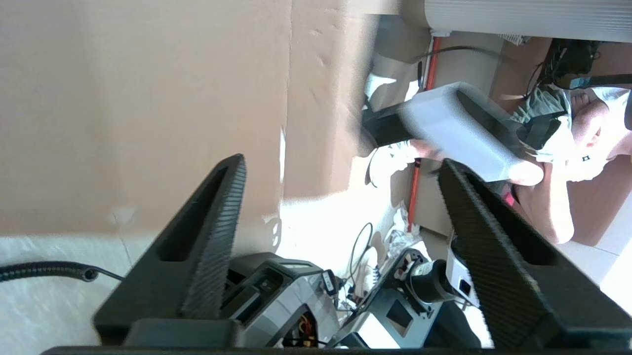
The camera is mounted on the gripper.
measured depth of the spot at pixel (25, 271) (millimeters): 485
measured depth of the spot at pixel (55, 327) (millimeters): 552
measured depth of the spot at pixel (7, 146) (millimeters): 332
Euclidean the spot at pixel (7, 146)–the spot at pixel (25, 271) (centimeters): 26.3
